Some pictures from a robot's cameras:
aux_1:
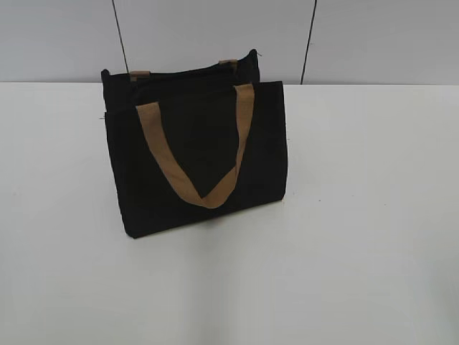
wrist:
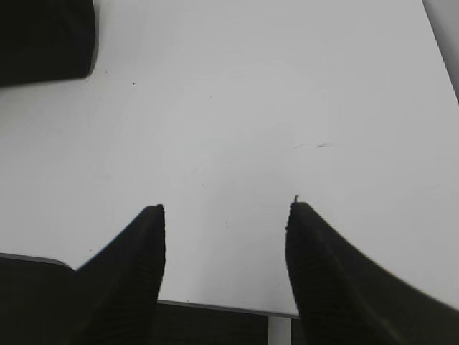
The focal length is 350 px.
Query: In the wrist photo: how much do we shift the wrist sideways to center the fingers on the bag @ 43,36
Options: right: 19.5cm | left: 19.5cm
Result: left: 19.5cm
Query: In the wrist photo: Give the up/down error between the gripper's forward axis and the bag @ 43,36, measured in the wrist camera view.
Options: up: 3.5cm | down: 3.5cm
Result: up: 3.5cm
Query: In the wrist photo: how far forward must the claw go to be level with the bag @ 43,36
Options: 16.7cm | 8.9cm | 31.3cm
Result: 31.3cm
